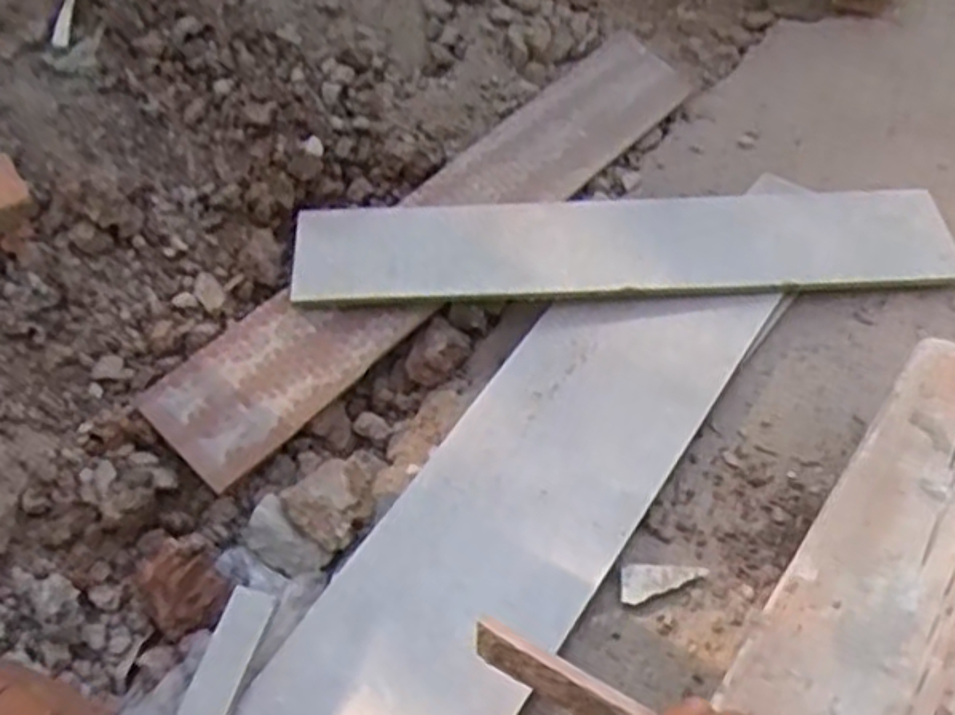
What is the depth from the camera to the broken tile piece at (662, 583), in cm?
64.4
